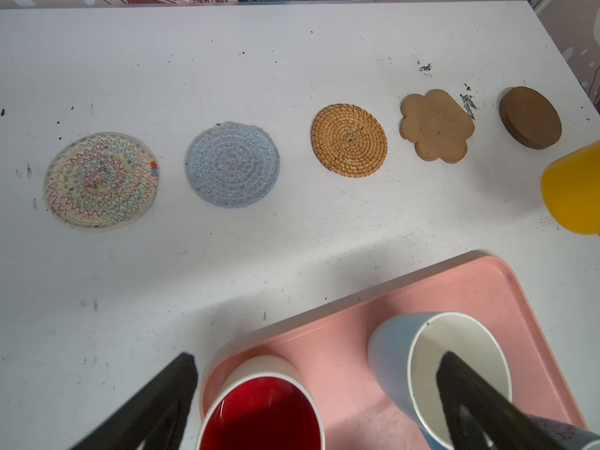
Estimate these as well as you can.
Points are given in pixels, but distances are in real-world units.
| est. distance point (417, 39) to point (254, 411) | 0.55 m |
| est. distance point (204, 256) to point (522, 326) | 0.39 m |
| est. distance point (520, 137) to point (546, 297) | 0.23 m |
